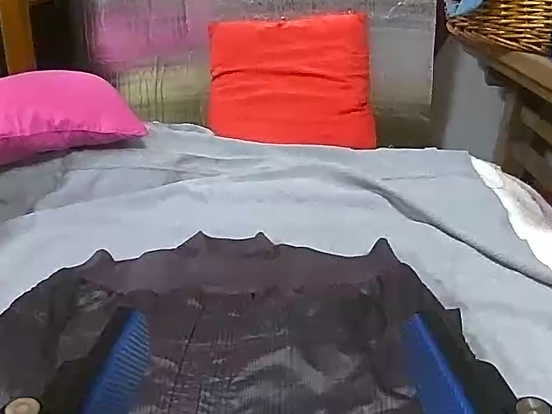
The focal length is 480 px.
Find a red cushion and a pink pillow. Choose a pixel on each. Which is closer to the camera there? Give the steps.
Red cushion: at (292, 79), depth ≈ 114.2 cm
Pink pillow: at (37, 118), depth ≈ 80.5 cm
Comparison: 80.5 < 114.2
Closer: pink pillow
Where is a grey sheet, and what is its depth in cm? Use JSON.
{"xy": [343, 197], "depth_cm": 81.5}
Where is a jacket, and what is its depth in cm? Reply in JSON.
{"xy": [256, 354], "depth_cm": 42.2}
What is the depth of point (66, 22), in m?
1.253
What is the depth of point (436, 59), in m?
1.257
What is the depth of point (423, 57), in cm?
122.7
